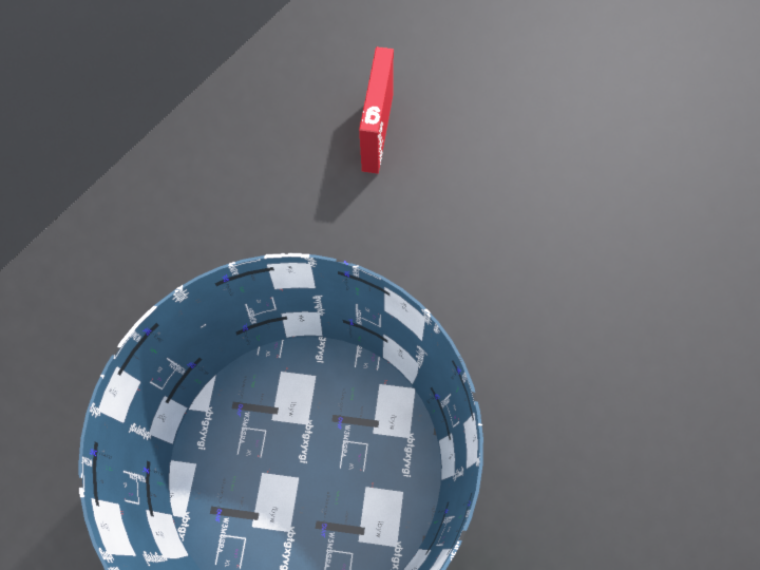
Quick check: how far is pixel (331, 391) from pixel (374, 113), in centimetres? About 19.5 centimetres.
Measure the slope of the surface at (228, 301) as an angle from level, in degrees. About 85 degrees.
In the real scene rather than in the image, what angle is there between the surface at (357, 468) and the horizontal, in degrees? About 0 degrees.
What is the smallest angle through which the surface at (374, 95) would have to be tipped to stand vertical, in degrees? About 90 degrees.
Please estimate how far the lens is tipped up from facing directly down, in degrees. About 21 degrees.
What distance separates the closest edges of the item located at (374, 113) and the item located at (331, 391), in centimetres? About 12.6 centimetres.
